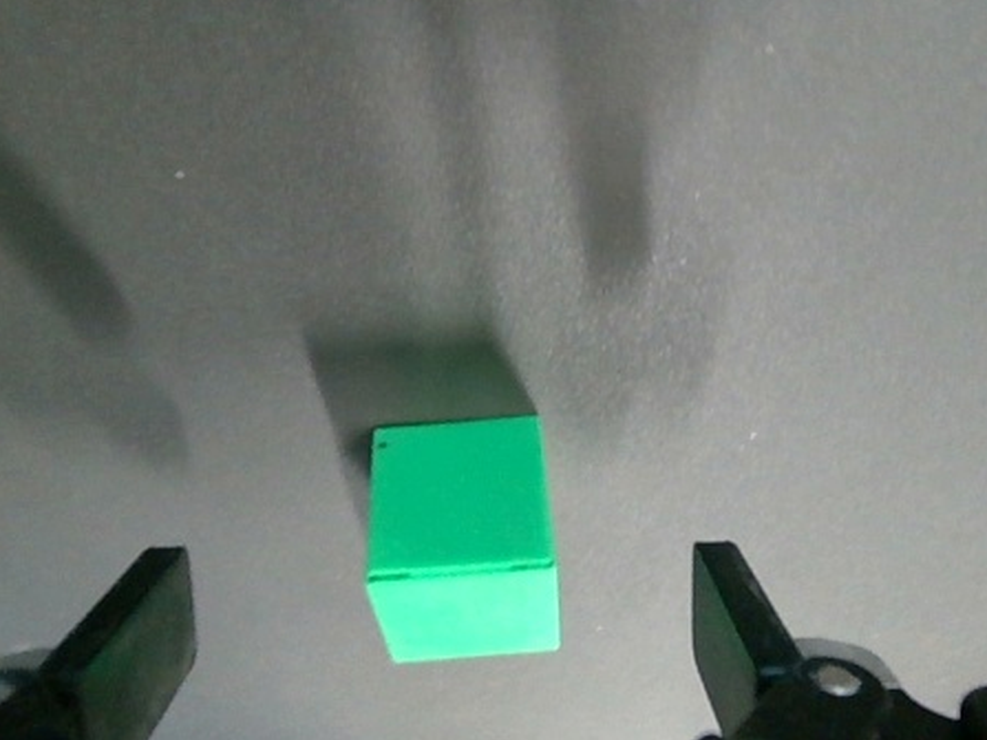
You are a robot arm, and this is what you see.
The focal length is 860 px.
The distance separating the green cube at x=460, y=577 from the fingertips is 1.3 cm.
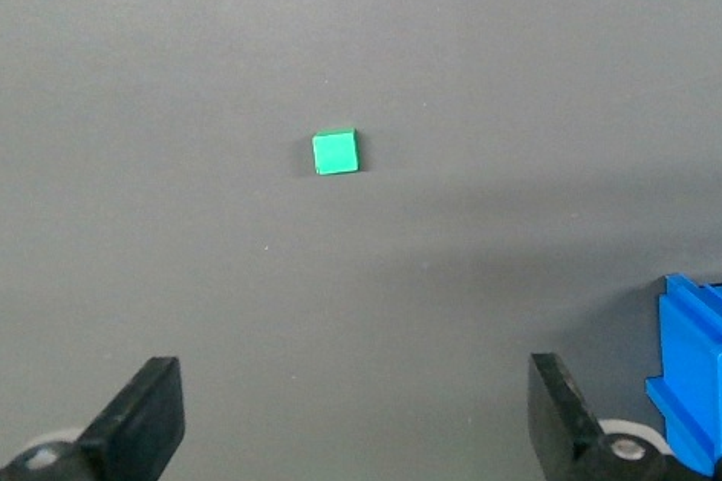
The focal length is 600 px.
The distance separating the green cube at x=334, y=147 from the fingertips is 40.2 cm.
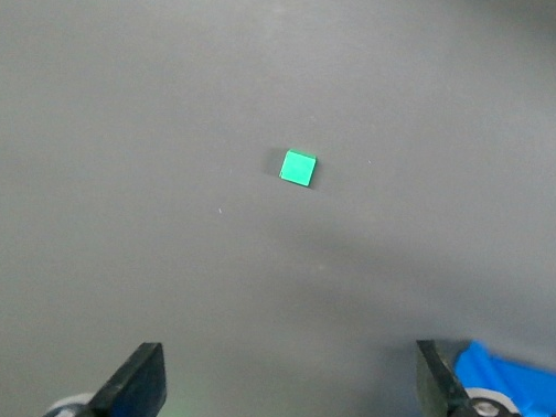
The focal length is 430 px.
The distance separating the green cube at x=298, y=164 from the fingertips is 40.4 cm.
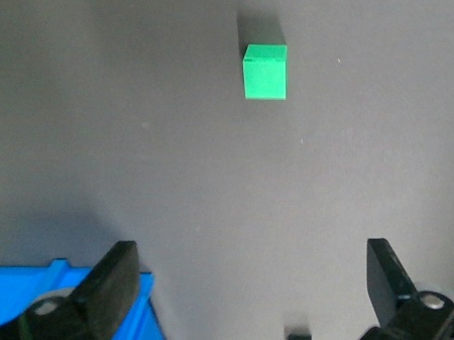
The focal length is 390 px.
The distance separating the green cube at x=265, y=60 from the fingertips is 19.1 cm.
